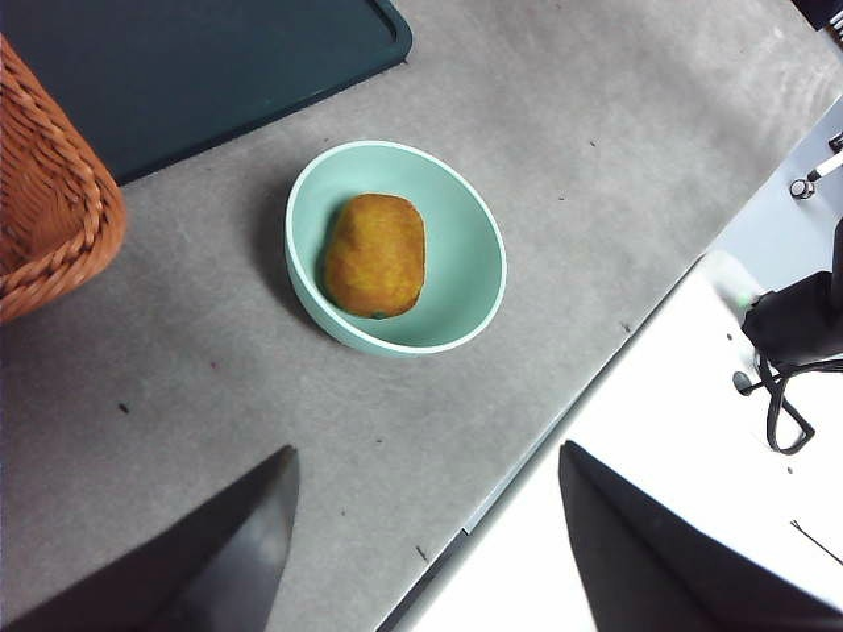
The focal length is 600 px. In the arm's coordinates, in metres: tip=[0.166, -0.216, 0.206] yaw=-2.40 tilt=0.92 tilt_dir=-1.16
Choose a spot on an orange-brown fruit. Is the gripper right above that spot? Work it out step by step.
Orange-brown fruit: pixel (376, 249)
Going straight down, the gripper lands at: (277, 560)
Gap right in the image ≈ 0.023 m
Gap up in the image ≈ 0.143 m
Image right, in the arm's axes = (cos(yaw), sin(yaw)) = (cos(-2.40), sin(-2.40)) = (-0.737, -0.675)
Image up, in the arm's axes = (-sin(yaw), cos(yaw)) = (0.675, -0.737)
Move = gap right × image right + gap up × image up = 0.023 × (-0.737, -0.675) + 0.143 × (0.675, -0.737) = (0.080, -0.121) m
New position = tip + move = (0.166, -0.216) + (0.080, -0.121) = (0.246, -0.337) m
Distance to move = √(0.080² + (-0.121)²) = 0.145 m
Lined up (within 0.02 m)? 0.145 ≥ 0.02, so no
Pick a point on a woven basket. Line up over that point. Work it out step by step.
Woven basket: pixel (62, 210)
Going straight down, the gripper lands at: (277, 560)
Gap right in the image ≈ -0.111 m
Gap up in the image ≈ 0.122 m
Image right, in the arm's axes = (cos(yaw), sin(yaw)) = (cos(-2.40), sin(-2.40)) = (-0.737, -0.675)
Image up, in the arm's axes = (-sin(yaw), cos(yaw)) = (0.675, -0.737)
Move = gap right × image right + gap up × image up = -0.111 × (-0.737, -0.675) + 0.122 × (0.675, -0.737) = (0.164, -0.015) m
New position = tip + move = (0.166, -0.216) + (0.164, -0.015) = (0.330, -0.231) m
Distance to move = √(0.164² + (-0.015)²) = 0.165 m
Lined up before moving (within 0.02 m)? 0.165 ≥ 0.02, so no
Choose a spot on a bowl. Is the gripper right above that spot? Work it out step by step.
Bowl: pixel (461, 296)
Going straight down, the gripper lands at: (277, 560)
Gap right in the image ≈ 0.081 m
Gap up in the image ≈ 0.139 m
Image right, in the arm's axes = (cos(yaw), sin(yaw)) = (cos(-2.40), sin(-2.40)) = (-0.737, -0.675)
Image up, in the arm's axes = (-sin(yaw), cos(yaw)) = (0.675, -0.737)
Move = gap right × image right + gap up × image up = 0.081 × (-0.737, -0.675) + 0.139 × (0.675, -0.737) = (0.034, -0.157) m
New position = tip + move = (0.166, -0.216) + (0.034, -0.157) = (0.200, -0.373) m
Distance to move = √(0.034² + (-0.157)²) = 0.161 m
Lined up (within 0.02 m)? 0.161 ≥ 0.02, so no
